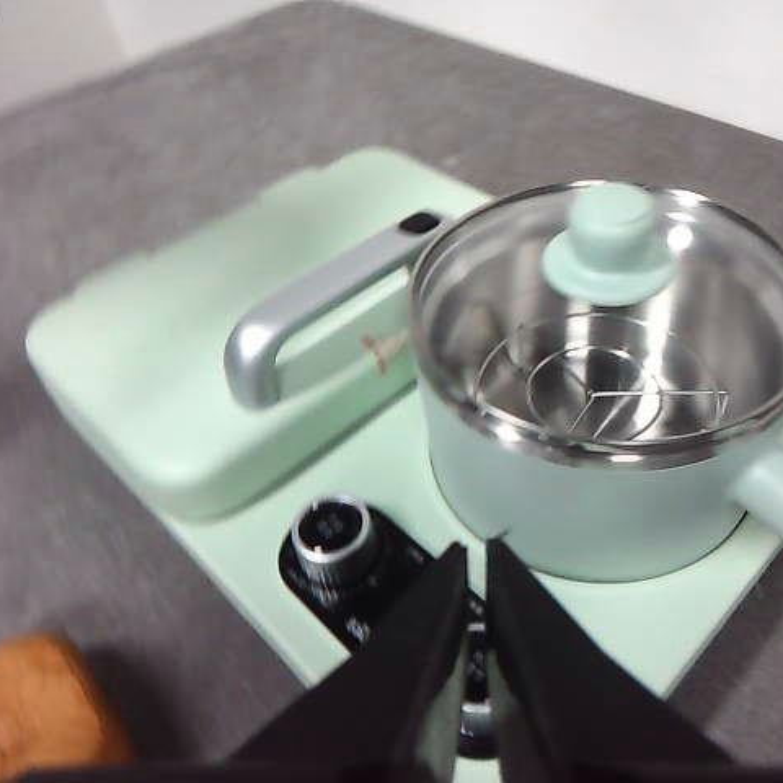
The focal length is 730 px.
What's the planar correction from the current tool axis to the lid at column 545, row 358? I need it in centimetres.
Move the gripper 3.4 centimetres to the right and 4.1 centimetres down.

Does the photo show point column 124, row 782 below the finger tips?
Yes.

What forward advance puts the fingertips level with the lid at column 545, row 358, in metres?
About 0.227 metres.

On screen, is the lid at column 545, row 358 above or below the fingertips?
The lid at column 545, row 358 appears above the fingertips in the camera image.

